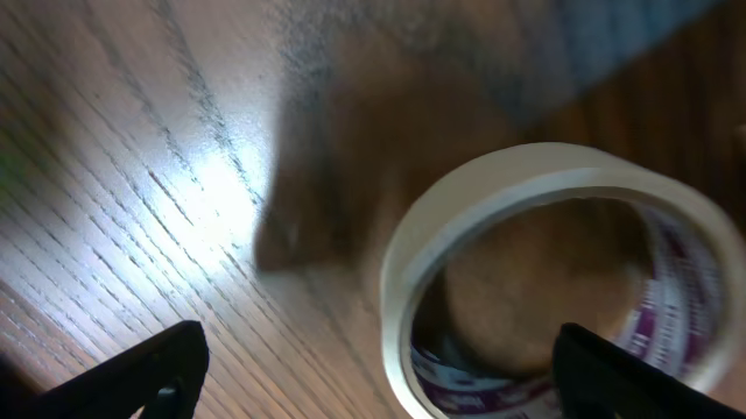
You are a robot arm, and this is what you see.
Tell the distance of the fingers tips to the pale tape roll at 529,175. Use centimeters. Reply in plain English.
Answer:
The gap from the gripper tips to the pale tape roll at 529,175 is around 6 centimeters.
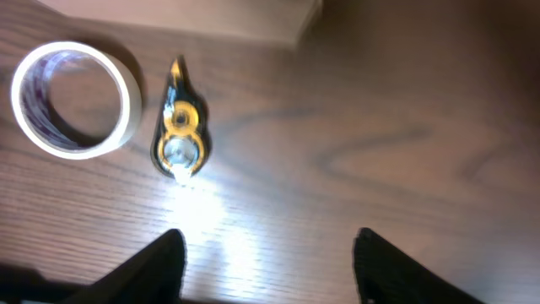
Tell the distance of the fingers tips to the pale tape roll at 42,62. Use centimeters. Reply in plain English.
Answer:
The gap from the gripper tips to the pale tape roll at 42,62 is around 23 centimeters.
